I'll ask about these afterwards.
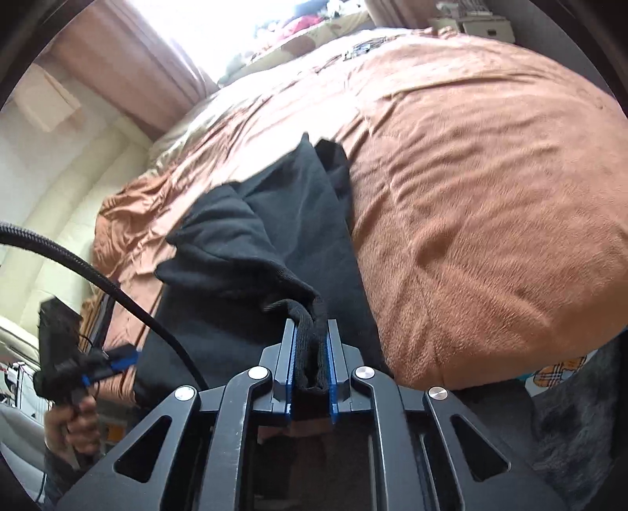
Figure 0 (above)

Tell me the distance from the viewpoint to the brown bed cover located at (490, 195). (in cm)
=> It's about 17.7cm away.
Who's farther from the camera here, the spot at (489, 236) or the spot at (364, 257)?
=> My answer is the spot at (364, 257).
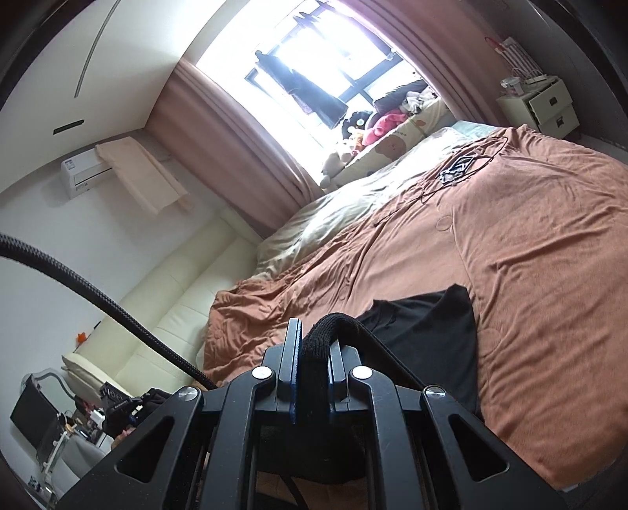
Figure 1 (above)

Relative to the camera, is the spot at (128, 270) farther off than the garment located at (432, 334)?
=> Yes
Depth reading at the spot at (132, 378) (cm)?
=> 94.8cm, roughly.
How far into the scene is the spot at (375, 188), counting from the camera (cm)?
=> Depth: 120.9cm.
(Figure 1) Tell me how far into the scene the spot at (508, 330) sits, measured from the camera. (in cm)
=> Maybe 20.8cm.
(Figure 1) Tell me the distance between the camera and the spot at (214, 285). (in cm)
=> Somewhere near 166.9cm.
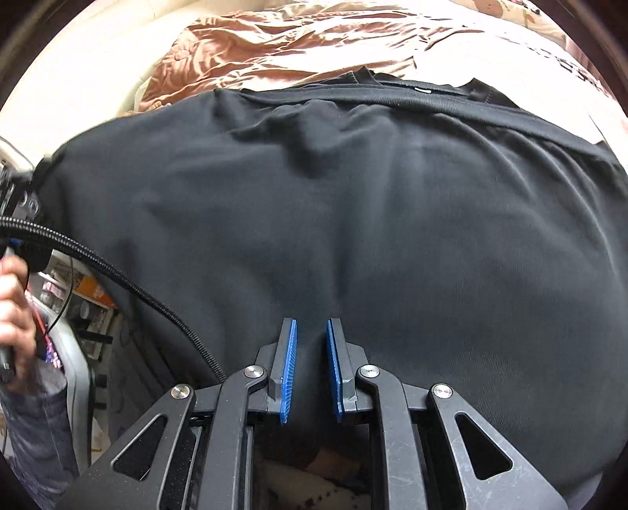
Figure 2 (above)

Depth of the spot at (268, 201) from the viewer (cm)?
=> About 15.1cm from the camera.
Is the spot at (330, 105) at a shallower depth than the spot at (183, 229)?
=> No
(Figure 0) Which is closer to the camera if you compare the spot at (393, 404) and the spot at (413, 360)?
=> I'd say the spot at (393, 404).
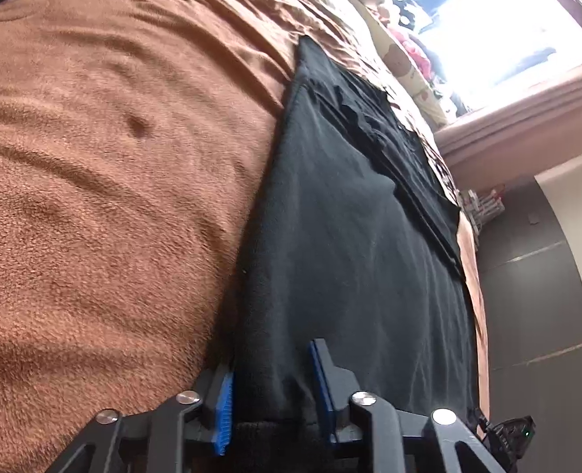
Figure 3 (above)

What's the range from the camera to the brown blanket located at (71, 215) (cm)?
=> 7.5cm, roughly.
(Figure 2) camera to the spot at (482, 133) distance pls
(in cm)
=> Estimated at 15.3cm.
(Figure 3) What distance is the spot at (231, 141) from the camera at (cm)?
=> Close to 15.6cm.
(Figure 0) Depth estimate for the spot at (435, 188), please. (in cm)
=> Roughly 21.4cm from the viewpoint.
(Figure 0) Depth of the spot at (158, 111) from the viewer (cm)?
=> I'd say 122.7cm.
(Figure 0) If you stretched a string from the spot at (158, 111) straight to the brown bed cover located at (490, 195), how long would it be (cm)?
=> Roughly 191.2cm.
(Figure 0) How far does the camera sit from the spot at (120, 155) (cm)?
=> 124.8cm or so.
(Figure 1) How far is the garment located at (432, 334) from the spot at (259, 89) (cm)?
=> Somewhere around 255.2cm.
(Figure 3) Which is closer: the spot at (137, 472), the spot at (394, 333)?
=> The spot at (137, 472) is in front.
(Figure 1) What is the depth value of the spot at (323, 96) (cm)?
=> About 168.9cm.
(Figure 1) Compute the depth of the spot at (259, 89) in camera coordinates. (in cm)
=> Close to 193.0cm.
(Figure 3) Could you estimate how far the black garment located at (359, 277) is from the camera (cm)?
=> The depth is 18.3cm.
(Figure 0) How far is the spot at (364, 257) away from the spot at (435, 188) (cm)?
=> Looks like 10.1cm.
